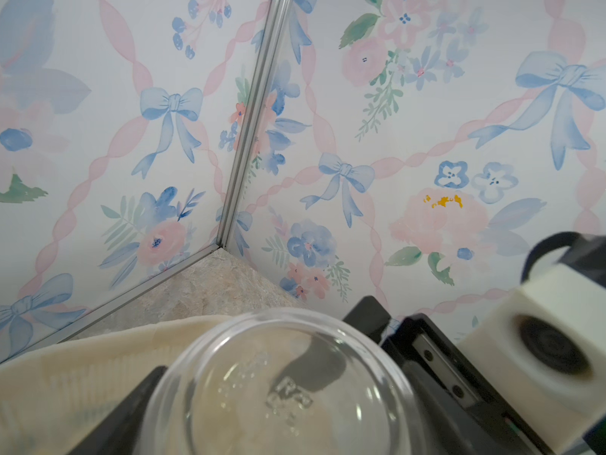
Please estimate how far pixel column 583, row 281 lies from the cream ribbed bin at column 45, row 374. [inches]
11.0 in
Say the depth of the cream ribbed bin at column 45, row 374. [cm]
15.7 cm
